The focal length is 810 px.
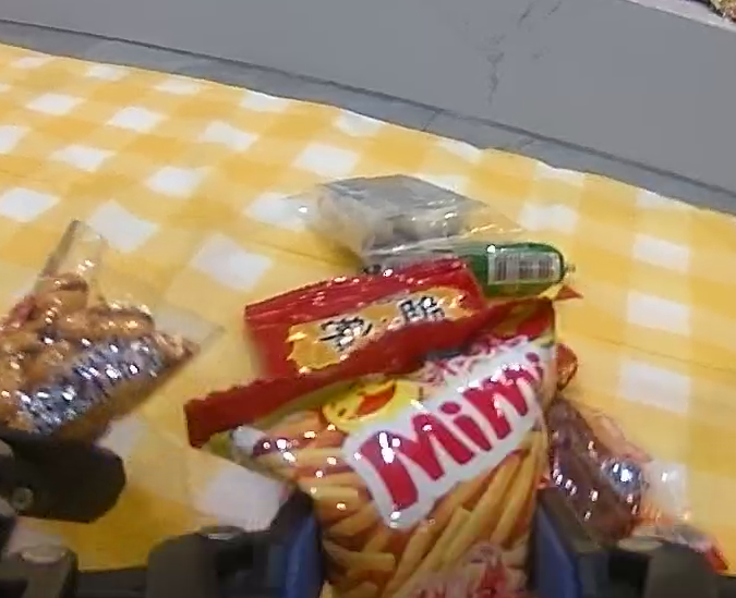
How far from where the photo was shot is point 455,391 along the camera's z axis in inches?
4.85

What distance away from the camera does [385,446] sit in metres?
0.117

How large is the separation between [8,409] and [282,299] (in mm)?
148

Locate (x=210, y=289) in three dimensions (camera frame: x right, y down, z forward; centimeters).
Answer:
(-6.5, -0.4, 33.3)

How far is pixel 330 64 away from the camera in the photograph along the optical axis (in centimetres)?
154.1

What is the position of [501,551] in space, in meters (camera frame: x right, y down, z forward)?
(0.020, 0.039, 0.121)

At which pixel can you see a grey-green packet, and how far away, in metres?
(384, 216), 0.331 metres

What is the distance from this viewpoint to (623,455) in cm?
25.5

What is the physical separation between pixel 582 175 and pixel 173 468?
0.295 metres

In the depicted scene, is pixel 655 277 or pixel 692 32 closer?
pixel 655 277

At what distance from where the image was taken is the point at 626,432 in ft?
0.937

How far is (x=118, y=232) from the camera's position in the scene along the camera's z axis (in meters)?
0.362

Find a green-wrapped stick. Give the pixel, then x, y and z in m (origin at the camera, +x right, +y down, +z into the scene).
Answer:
[516,266], at (0.061, -0.014, 0.331)

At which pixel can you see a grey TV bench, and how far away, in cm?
[447,10], 139.4 cm

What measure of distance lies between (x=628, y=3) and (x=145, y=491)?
4.173 feet

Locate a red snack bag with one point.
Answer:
(356,329)

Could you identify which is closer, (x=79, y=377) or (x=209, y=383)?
(x=79, y=377)

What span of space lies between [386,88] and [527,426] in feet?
4.807

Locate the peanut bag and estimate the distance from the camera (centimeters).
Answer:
(50, 361), 16.9 centimeters

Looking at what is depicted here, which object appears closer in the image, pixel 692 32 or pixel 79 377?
pixel 79 377

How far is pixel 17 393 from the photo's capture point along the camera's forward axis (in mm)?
162

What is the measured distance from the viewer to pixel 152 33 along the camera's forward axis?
164.4cm
